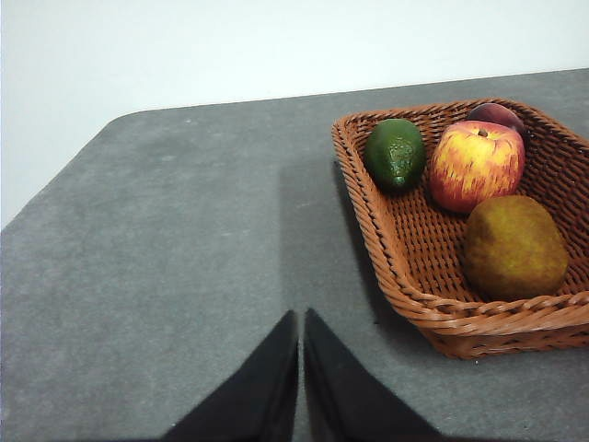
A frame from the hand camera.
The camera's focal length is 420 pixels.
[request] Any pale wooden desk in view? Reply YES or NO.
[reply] NO
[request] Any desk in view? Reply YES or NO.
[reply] YES
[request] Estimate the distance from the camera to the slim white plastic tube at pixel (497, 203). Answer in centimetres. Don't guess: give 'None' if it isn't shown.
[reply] None
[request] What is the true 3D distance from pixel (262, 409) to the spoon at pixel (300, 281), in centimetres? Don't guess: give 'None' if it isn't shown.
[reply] None
